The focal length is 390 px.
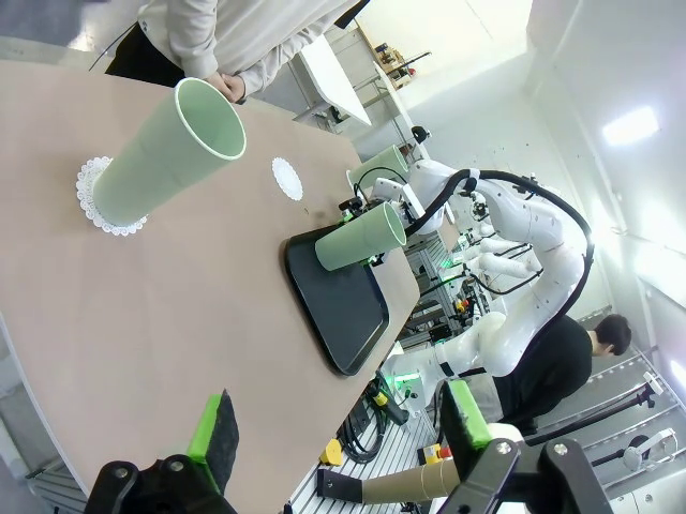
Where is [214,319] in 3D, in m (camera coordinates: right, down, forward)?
(-0.155, 0.069, 0.446)

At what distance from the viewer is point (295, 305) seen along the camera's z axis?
61.5 centimetres

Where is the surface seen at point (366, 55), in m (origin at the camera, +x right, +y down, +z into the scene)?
(0.262, -2.455, 4.156)

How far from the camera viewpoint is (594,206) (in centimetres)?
414.7

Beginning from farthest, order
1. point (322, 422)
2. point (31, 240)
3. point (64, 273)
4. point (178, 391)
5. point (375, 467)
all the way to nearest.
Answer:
point (375, 467) → point (322, 422) → point (178, 391) → point (64, 273) → point (31, 240)

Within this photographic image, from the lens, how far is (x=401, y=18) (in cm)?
438.9

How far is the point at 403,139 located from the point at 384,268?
3385 millimetres

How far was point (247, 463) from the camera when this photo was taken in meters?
0.394

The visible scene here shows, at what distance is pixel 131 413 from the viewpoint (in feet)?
0.980

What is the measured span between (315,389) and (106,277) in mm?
356

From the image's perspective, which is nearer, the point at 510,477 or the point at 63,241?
the point at 510,477

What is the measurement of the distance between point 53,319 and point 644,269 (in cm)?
456.9

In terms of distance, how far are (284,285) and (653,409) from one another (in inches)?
160.29

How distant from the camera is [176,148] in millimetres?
282

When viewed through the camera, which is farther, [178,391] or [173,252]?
[173,252]

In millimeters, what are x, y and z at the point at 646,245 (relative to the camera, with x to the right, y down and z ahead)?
(2976, -160, 2995)

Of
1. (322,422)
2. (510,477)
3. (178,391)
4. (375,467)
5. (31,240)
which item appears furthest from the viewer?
(375,467)

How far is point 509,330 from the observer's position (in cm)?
99.9

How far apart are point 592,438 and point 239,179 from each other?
4.013 meters

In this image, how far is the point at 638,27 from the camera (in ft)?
4.805

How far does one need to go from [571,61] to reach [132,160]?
359.1cm

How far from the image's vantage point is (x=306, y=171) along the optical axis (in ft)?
2.766

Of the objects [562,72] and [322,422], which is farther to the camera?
[562,72]
